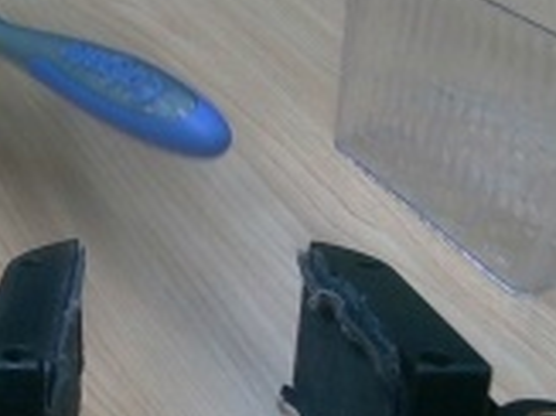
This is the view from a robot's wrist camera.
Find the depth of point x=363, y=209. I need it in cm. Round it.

About 28 cm

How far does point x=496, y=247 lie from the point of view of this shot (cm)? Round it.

About 26 cm

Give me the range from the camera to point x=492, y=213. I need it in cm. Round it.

About 25 cm

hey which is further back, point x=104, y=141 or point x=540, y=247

Point x=104, y=141

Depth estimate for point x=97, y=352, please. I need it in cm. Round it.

About 22 cm

